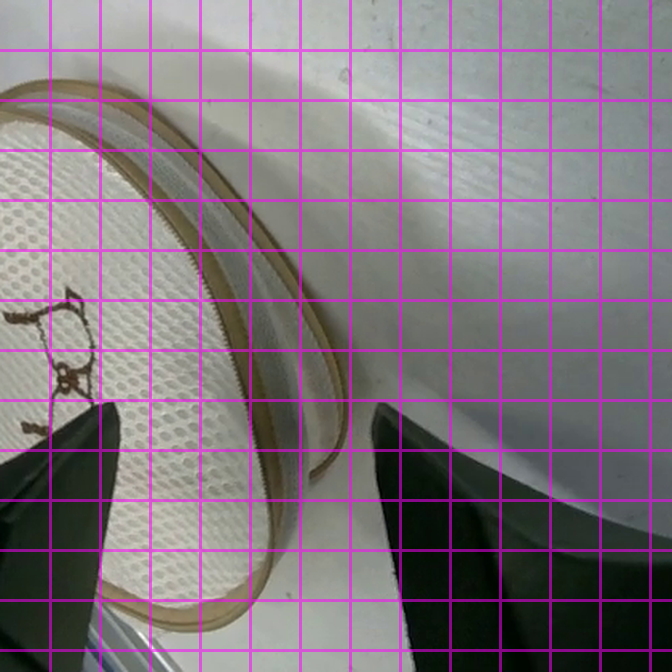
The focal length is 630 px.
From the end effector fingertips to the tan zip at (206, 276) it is 3.1 cm.
